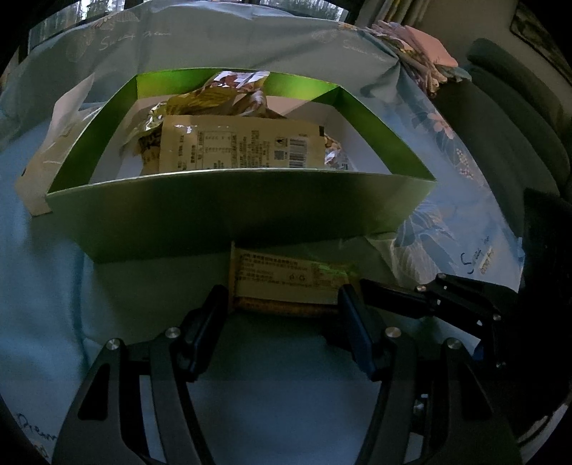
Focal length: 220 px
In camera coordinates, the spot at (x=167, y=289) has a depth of 117 mm.
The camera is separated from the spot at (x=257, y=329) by 117 mm.
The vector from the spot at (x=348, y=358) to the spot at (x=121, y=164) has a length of 243 mm.
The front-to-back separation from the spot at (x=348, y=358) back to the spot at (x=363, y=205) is 22 mm.
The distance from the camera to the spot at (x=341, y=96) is 241 mm.
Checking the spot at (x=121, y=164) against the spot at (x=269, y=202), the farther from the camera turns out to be the spot at (x=121, y=164).
